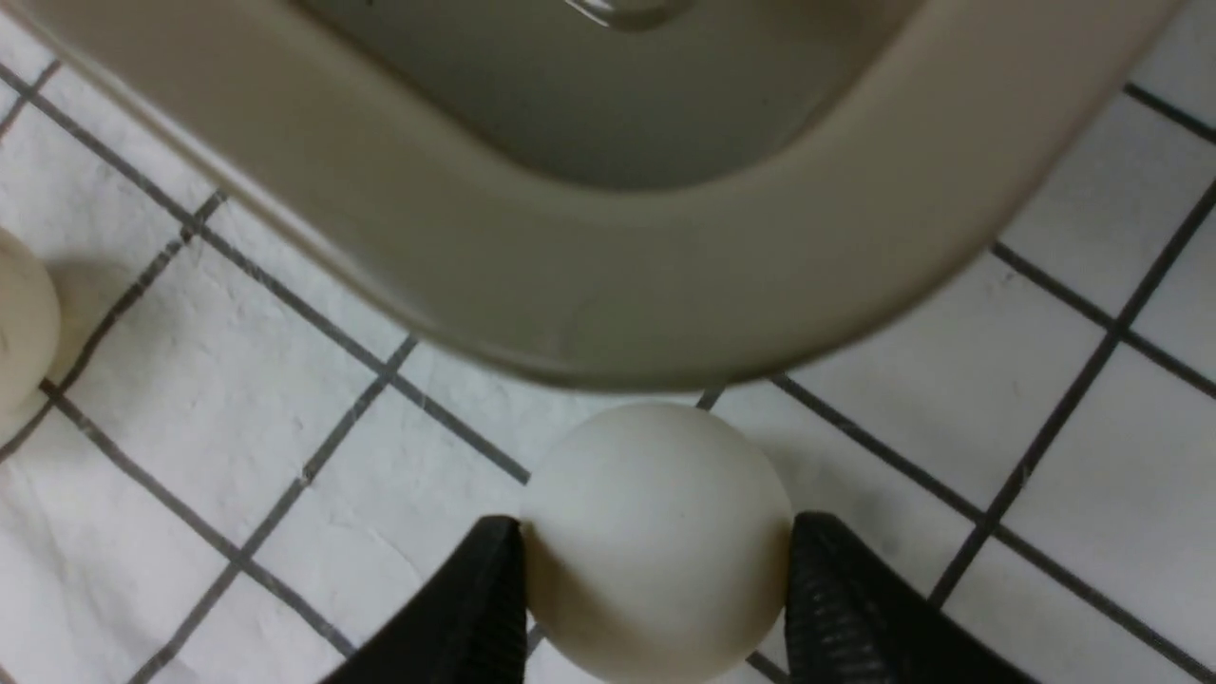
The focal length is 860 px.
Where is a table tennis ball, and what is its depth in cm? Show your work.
Position in the image: (656, 516)
Endpoints: (525, 542), (788, 542)
Apparent span = 788 - 525 = 263 px
True span: about 3.4 cm
Distance from the camera = focal length * true span / apparent span = 860 * 3.4 / 263 = 11.1 cm
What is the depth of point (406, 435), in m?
0.150
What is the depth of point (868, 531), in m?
0.141
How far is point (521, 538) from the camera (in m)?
0.111
